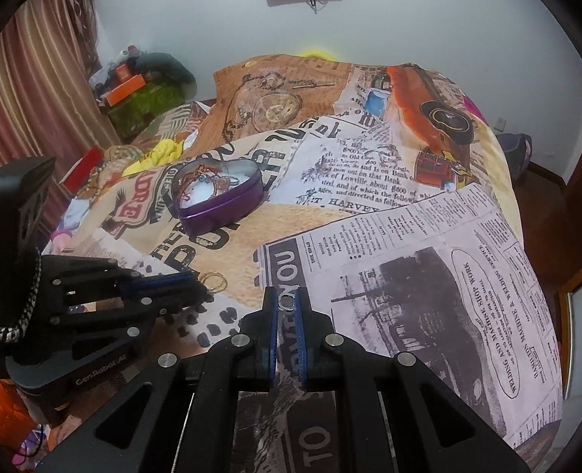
[request] How far from the camera would you say pixel (417, 193) is?
(1) 21.6 cm (2) 14.5 cm
[reply] 1
[request] Tell me how far into the scene pixel (196, 230) sits, measured from the camera.
(1) 21.2 cm (2) 14.4 cm (3) 31.2 cm
[reply] 1
[request] Can you tell how much farther the camera is from pixel (211, 235) than from pixel (293, 265)?
(1) 1.9 cm (2) 3.5 cm (3) 1.1 cm (4) 6.4 cm
[reply] 2
[request] Give me the direct distance from pixel (417, 193) to pixel (351, 201).
(1) 5.0 cm (2) 7.5 cm
[reply] 2
